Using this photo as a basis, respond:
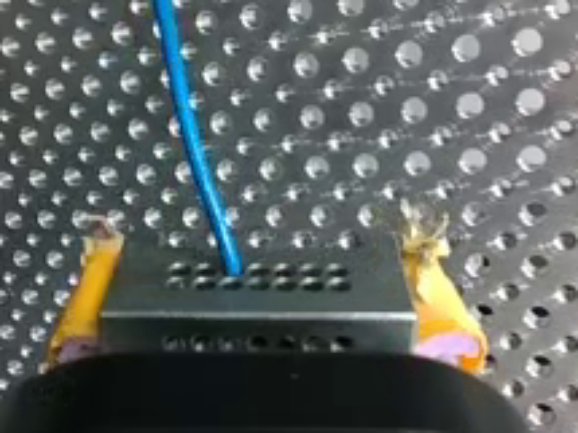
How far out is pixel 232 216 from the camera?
1.122 feet

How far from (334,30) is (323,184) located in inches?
2.33

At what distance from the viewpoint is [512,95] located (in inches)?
11.13

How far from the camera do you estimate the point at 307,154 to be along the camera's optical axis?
319 mm

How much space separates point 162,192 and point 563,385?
0.590 ft

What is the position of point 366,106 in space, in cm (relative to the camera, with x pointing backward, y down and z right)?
(-30.4, -4.1, 2.9)

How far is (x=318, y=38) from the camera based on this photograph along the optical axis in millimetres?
303

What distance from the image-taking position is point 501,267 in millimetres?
302

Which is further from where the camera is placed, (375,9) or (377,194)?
(377,194)

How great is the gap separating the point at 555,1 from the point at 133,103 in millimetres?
172

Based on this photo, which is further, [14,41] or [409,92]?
[14,41]

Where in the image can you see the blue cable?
(184, 119)

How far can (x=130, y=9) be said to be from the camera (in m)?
0.330

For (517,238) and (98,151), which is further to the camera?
(98,151)

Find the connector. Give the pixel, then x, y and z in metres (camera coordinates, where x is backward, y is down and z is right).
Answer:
(259, 299), at (-0.108, 0.011, -0.004)

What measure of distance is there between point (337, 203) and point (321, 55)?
0.058m

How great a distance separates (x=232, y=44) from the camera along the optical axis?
32.0 centimetres

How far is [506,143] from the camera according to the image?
0.946ft

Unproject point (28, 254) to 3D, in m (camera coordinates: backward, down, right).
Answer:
(-0.392, 0.019, -0.129)
